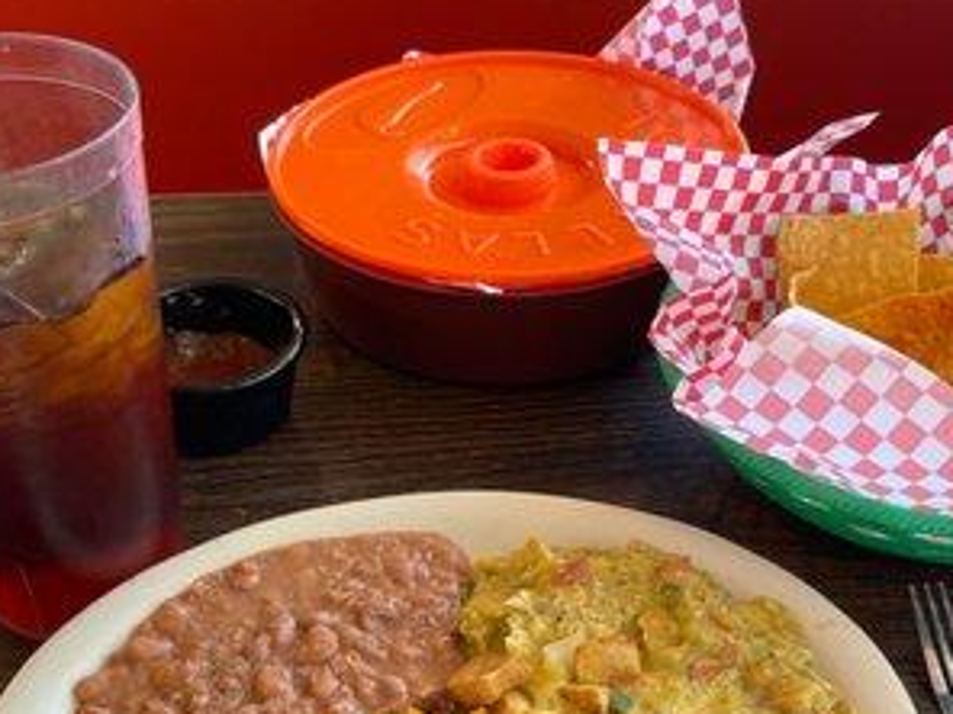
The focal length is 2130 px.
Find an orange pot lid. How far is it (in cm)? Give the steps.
Pixel: (484, 168)
Opposite edges: (272, 181), (742, 143)
Apparent size = sqrt((742 - 272)^2 + (181 - 143)^2) = 472 px
True size: about 18.7 cm
Distance = focal length * true size / apparent size = 2130 * 18.7 / 472 = 84.4 cm
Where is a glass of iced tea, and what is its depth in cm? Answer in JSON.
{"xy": [8, 297], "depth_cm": 66.9}
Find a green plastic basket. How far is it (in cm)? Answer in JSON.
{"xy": [944, 525], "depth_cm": 71.4}
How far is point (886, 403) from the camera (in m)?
0.696
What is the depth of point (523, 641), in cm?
68.9
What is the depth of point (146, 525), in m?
0.750
